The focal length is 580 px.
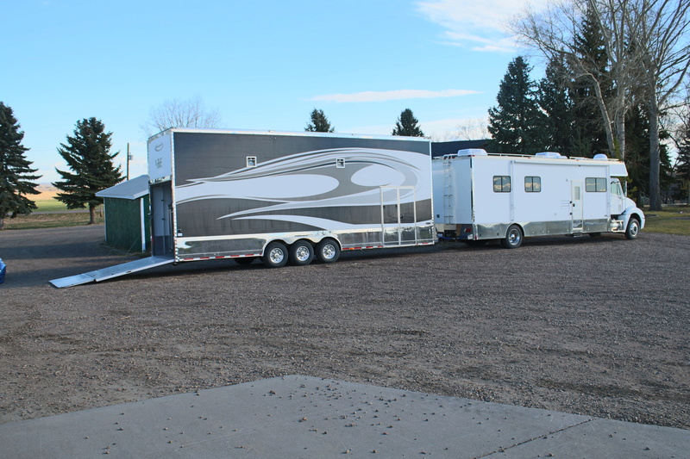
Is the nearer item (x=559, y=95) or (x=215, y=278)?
(x=215, y=278)

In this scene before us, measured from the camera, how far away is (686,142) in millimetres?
53188

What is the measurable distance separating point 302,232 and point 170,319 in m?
7.05

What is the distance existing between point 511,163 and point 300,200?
7.82 metres

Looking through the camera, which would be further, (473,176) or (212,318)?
(473,176)

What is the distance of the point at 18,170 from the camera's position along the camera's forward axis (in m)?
51.4

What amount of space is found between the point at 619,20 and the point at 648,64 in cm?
396

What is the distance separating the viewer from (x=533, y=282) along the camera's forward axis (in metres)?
11.8

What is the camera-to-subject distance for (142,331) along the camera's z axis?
26.6ft

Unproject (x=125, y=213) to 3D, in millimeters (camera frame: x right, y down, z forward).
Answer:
(-9354, -698, 24531)

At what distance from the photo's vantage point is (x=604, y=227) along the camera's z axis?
21.7 m

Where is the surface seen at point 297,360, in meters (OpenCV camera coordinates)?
(-0.53, 1.46, 6.43)

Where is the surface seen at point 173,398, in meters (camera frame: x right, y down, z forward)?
(-1.52, 1.50, 5.11)

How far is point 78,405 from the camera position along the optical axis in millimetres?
5012

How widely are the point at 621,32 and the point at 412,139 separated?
23561 mm

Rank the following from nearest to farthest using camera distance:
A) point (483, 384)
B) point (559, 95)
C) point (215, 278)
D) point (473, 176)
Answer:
point (483, 384) → point (215, 278) → point (473, 176) → point (559, 95)

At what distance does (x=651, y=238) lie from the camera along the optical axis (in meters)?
22.0

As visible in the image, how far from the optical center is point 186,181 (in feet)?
45.9

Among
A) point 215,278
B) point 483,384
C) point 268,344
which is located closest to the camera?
point 483,384

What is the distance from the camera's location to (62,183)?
166 feet

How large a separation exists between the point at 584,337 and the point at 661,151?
158 ft

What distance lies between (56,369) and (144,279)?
8.49 m

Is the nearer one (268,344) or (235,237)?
(268,344)
